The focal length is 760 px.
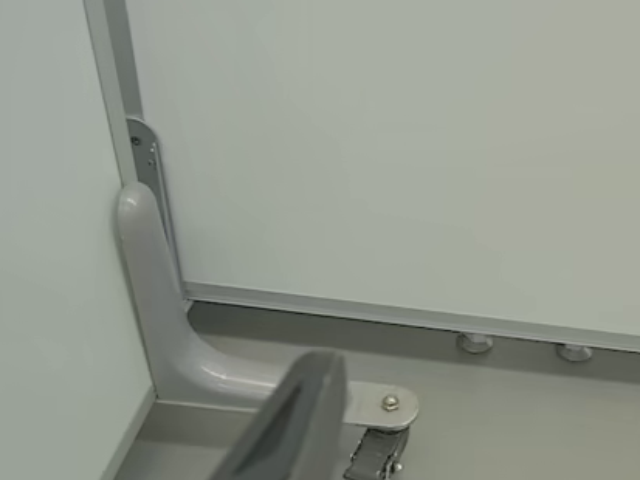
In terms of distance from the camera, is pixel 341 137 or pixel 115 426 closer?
pixel 115 426

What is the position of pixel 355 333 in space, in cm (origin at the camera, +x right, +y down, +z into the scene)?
(3.8, 9.6, 78.6)

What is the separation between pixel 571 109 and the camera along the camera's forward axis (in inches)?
22.05

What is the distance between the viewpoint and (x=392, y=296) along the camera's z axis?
690 mm

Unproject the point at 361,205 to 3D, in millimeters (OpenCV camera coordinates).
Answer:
(37, -29, 642)

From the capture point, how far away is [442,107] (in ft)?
1.91

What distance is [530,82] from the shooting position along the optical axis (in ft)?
1.83

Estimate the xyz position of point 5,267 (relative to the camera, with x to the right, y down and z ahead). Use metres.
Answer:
(-0.153, 0.015, 0.414)

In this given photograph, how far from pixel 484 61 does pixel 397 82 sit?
6.6cm

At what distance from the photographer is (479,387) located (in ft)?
2.36

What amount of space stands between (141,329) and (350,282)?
192 mm

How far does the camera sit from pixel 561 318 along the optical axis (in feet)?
2.18

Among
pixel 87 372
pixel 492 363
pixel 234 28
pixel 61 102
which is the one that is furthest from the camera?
pixel 492 363

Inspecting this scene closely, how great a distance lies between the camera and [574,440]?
0.66 m

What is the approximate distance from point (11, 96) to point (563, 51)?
1.153 ft

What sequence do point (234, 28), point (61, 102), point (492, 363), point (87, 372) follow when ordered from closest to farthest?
point (61, 102) < point (87, 372) < point (234, 28) < point (492, 363)

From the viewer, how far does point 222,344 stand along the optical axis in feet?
2.54

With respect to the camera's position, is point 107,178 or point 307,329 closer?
point 107,178

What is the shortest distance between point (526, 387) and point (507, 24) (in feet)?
1.16

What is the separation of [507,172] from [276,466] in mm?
543

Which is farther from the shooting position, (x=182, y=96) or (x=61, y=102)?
(x=182, y=96)

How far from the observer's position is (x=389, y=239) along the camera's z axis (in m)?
0.66

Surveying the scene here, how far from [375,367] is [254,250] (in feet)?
0.55
